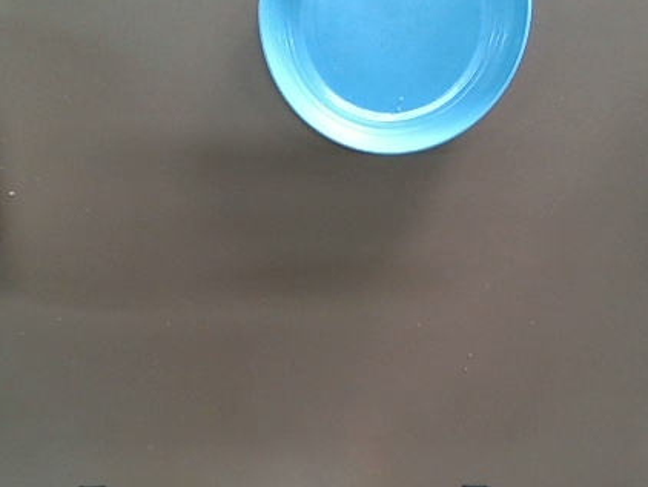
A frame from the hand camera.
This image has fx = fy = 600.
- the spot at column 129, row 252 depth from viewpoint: 53.5cm
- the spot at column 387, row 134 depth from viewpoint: 47.7cm
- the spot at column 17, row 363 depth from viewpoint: 57.8cm
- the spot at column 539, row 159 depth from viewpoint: 50.2cm
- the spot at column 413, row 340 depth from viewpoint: 56.5cm
